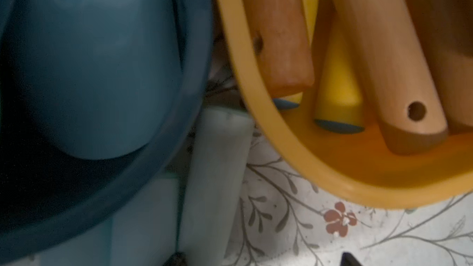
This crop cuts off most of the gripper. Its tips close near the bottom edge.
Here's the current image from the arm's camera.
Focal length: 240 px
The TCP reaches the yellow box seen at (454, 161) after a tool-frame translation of 0.07m to the right, 0.04m up and 0.01m forward.
